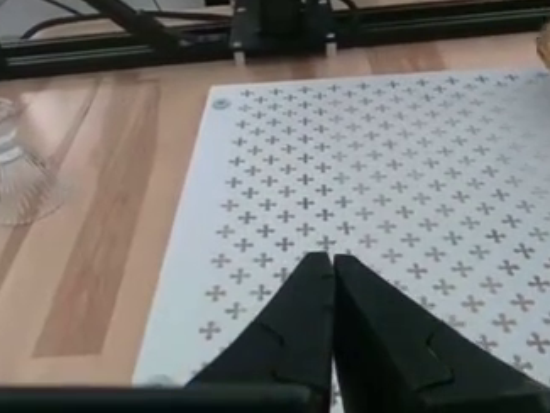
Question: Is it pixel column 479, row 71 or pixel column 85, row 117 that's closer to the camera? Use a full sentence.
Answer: Comparing how far pixel column 479, row 71 and pixel column 85, row 117 are from the camera, the nearer is pixel column 479, row 71.

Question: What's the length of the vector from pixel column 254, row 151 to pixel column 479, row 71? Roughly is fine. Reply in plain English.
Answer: Straight-line distance, pixel column 254, row 151 to pixel column 479, row 71: 0.14 m.

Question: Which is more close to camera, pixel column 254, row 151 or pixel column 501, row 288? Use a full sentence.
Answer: Checking pixel column 254, row 151 against pixel column 501, row 288, the one with less depth is pixel column 501, row 288.

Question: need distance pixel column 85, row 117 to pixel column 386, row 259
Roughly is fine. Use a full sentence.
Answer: A straight line from pixel column 85, row 117 to pixel column 386, row 259 would be 0.46 m long.

